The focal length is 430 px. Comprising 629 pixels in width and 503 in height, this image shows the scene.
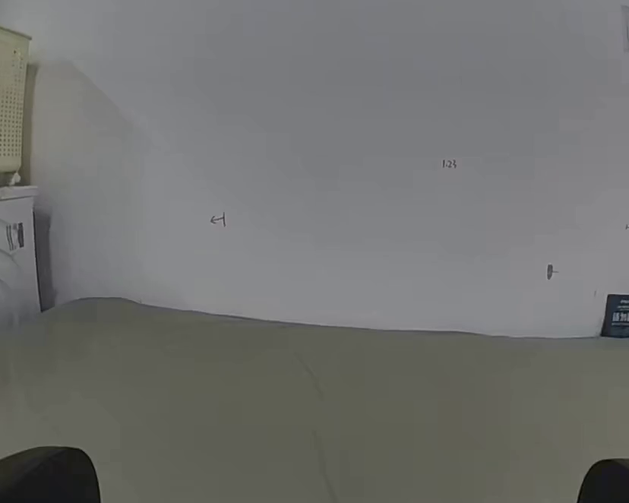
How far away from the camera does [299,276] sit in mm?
1233

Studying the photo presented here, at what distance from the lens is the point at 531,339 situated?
109.1 centimetres

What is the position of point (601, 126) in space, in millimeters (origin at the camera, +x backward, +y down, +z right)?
(-1065, -380, 850)

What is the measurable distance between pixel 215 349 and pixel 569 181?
3.508ft

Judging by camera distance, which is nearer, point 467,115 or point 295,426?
point 295,426

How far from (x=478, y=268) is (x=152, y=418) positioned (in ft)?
3.074

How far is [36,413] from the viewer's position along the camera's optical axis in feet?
1.921

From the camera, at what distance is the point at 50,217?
1.305 meters

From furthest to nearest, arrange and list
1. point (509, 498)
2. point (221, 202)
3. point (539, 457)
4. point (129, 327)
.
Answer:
point (221, 202)
point (129, 327)
point (539, 457)
point (509, 498)

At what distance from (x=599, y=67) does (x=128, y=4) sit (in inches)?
58.12

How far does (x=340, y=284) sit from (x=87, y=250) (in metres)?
0.833

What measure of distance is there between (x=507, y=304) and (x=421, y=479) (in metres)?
0.797

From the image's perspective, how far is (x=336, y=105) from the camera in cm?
114.7

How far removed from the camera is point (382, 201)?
3.857ft

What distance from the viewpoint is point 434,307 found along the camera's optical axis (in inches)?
47.32

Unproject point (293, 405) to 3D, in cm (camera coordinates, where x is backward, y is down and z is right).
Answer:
(-71.8, 26.7, -3.8)

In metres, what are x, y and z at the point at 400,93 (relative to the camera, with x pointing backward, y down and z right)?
(-1.122, -0.438, 0.234)

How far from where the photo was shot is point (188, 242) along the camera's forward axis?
1.257 m

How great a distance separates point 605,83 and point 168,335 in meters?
1.421

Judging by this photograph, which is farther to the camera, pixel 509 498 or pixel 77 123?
pixel 77 123

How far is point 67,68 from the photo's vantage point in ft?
3.984

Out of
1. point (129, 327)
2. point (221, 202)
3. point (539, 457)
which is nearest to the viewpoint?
point (539, 457)

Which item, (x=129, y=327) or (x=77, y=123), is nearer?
(x=129, y=327)
